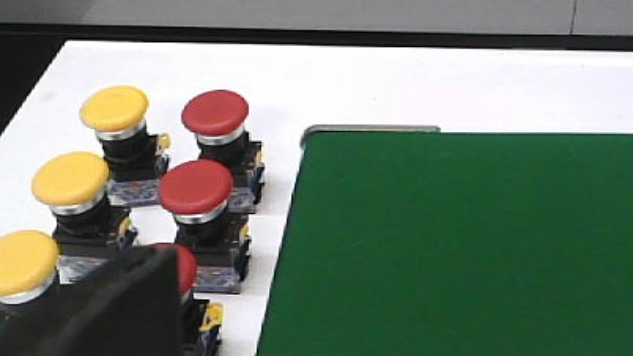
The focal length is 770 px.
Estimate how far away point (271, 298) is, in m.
0.357
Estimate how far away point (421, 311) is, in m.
0.348
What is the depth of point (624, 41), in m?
0.623
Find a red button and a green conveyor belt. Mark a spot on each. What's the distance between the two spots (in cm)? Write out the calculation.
Red button: at (216, 112), depth ≈ 45.0 cm
Green conveyor belt: at (436, 246), depth ≈ 37.8 cm
Difference in the image plane ≈ 14.3 cm
Depth difference = 45.0 − 37.8 = 7.2 cm
Distance = √(difference in the image plane² + depth difference²) = √(14.3² + 7.2²) = 16.0 cm
